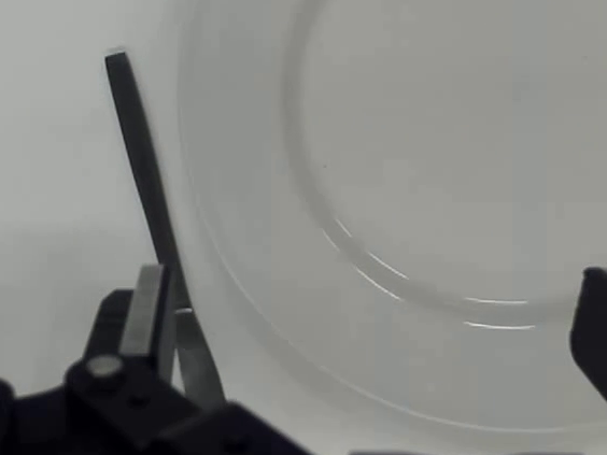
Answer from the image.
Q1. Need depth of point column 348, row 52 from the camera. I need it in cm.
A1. Estimated at 29.3 centimetres.

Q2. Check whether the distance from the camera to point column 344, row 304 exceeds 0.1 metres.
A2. yep

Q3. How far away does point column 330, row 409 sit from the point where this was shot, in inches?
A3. Depth: 12.7 inches.

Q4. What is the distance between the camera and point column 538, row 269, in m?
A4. Close to 0.302 metres.

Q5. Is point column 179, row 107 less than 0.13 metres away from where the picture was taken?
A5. nope

